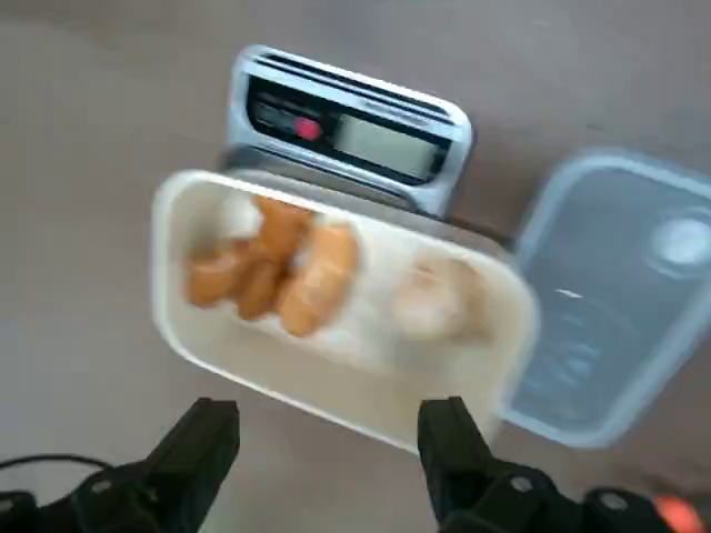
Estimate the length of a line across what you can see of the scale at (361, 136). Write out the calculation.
Physical span ≈ 15.5 cm
Opposite edges: (229, 105), (467, 157)
Span in the image = √((467 − 229)² + (157 − 105)²) = 244 px
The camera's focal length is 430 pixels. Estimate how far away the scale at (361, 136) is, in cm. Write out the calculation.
Distance from the camera = focal length × physical span / span in the image = 430 × 15.5 / 244 = 27.3 cm
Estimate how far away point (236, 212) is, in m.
0.254
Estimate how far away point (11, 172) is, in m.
0.379
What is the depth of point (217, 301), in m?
0.268
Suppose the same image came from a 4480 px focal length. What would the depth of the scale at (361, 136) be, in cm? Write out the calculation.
Distance from the camera = focal length × physical span / span in the image = 4480 × 15.5 / 244 = 284.6 cm
